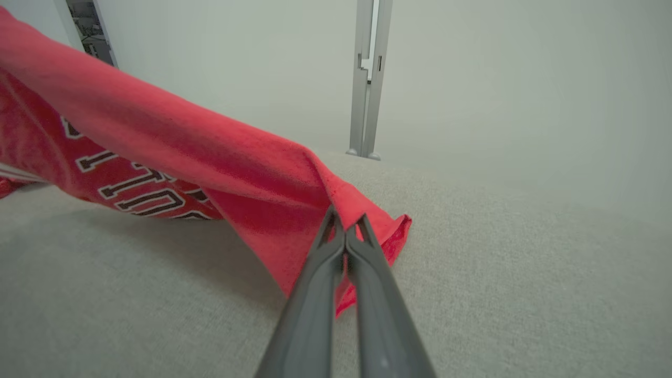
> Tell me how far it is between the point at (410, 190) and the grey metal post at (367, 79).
43.1 cm
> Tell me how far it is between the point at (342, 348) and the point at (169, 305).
14.6 cm
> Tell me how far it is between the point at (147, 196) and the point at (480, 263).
33.0 cm
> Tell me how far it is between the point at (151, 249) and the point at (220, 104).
76.2 cm
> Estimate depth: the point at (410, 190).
36.3 cm
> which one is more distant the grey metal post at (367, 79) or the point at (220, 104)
the point at (220, 104)
